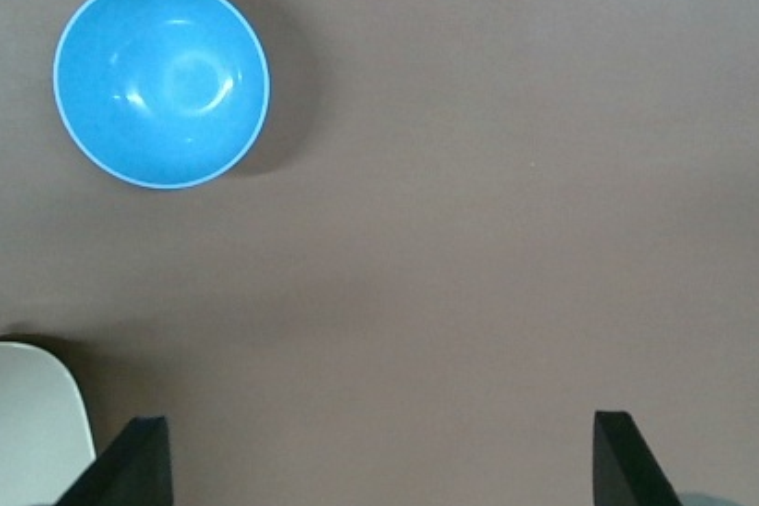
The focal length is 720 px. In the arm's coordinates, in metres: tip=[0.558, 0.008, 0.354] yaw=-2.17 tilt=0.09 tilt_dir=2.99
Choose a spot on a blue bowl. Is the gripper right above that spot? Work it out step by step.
Blue bowl: pixel (163, 80)
Going straight down, the gripper lands at: (396, 158)
Error right in the image ≈ -0.160 m
Error up in the image ≈ 0.060 m
Image right, in the arm's axes = (cos(yaw), sin(yaw)) = (cos(-2.17), sin(-2.17)) = (-0.564, -0.826)
Image up, in the arm's axes = (-sin(yaw), cos(yaw)) = (0.826, -0.564)
Move = error right * image right + error up * image up = -0.160 * (-0.564, -0.826) + 0.060 * (0.826, -0.564) = (0.140, 0.098) m
New position = tip + move = (0.558, 0.008) + (0.140, 0.098) = (0.698, 0.106) m
Length of the move = sqrt(0.140^2 + 0.098^2) = 0.171 m
Lined up (within 0.02 m)? 0.171 >= 0.02, so no
